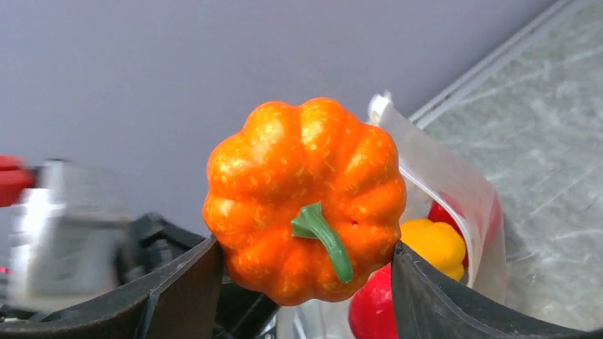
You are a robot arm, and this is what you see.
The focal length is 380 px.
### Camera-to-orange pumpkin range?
0.123 m

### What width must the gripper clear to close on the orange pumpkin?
0.069 m

